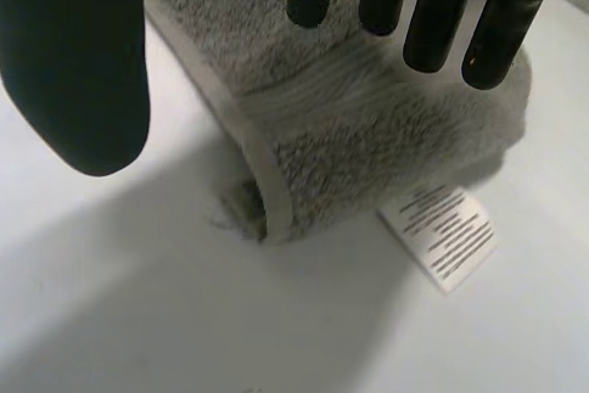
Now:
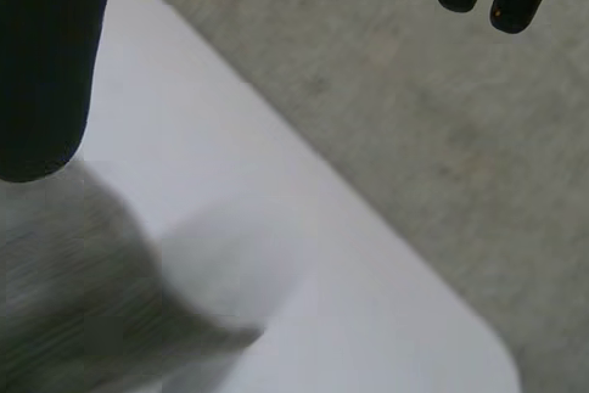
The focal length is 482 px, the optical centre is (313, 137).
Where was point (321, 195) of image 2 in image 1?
[574, 28]
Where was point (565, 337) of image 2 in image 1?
out of view
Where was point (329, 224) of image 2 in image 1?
out of view
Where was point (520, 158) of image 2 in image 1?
out of view
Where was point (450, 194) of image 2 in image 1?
out of view
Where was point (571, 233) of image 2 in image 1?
out of view
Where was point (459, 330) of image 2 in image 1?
out of view
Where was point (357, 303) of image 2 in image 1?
out of view
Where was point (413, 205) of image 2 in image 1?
out of view
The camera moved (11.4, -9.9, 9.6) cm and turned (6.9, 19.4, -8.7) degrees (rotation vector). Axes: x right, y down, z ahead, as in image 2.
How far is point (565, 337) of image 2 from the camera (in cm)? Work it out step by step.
In image 1: out of view, so can't triangulate
Depth by eye ≈ 61.7 cm
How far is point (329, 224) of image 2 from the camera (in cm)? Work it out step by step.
In image 1: out of view, so can't triangulate
Depth by eye ≈ 57.6 cm
